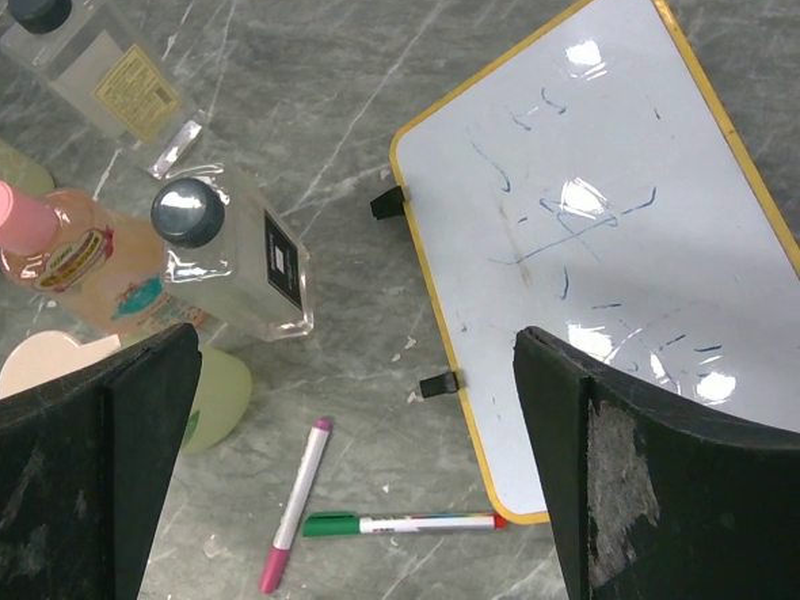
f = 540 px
In the photo, the orange bottle at (90, 257) is found to the left of the gripper.
Relative to my fingers, the pink marker at (277, 558) is on my left.
As far as I can tell, the pink marker at (277, 558) is 373 millimetres from the camera.
